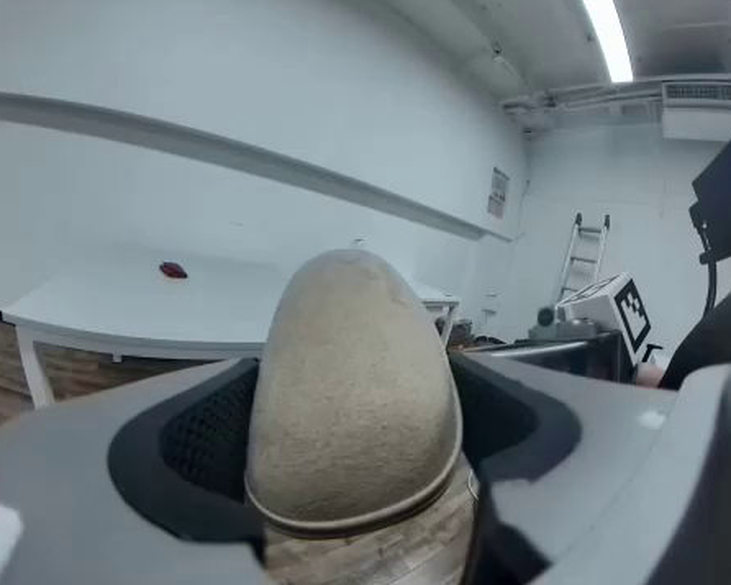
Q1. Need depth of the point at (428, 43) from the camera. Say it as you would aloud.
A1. Five feet

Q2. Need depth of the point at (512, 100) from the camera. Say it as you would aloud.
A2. Six feet

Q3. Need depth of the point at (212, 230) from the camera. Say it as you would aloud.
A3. Four feet

